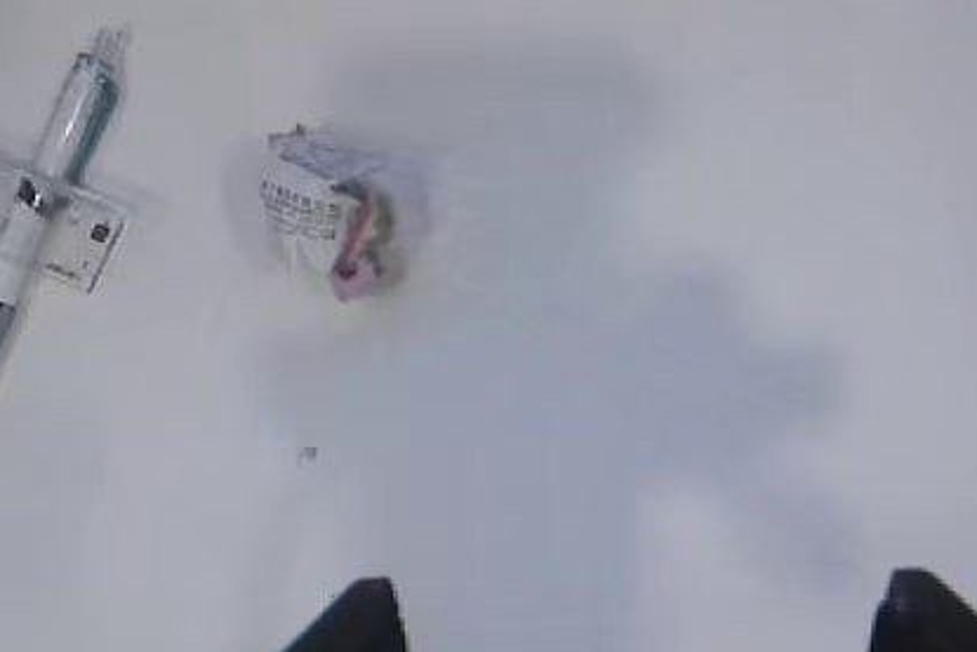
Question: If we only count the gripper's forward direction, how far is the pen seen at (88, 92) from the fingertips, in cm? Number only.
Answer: 27.8

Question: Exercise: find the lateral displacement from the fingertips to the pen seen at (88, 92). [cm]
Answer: 16.7 left

